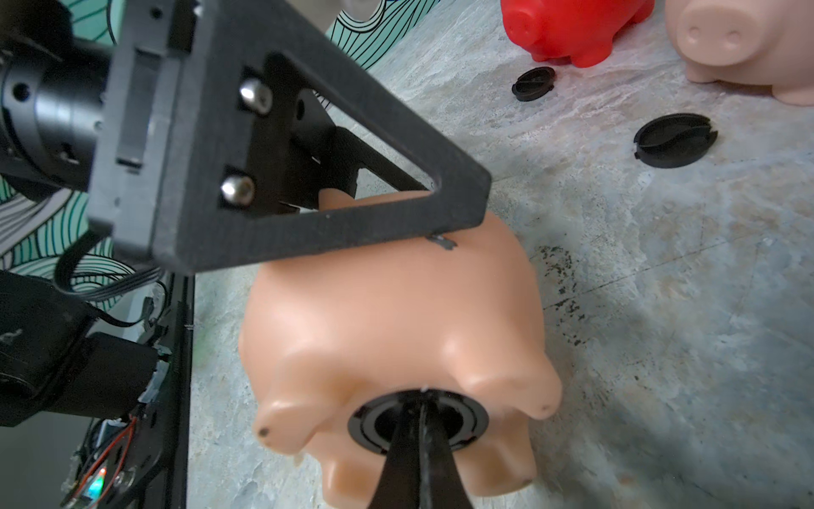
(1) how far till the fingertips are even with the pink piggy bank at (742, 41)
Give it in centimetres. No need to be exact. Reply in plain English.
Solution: The forward distance from the fingertips along the approach axis to the pink piggy bank at (742, 41) is 9 cm.
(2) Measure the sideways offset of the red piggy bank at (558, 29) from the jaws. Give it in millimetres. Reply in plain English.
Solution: To be in line with the red piggy bank at (558, 29), the fingertips should slide 101 mm to the right.
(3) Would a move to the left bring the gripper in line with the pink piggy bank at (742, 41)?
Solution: No
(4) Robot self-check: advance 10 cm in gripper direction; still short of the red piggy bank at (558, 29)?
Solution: Yes
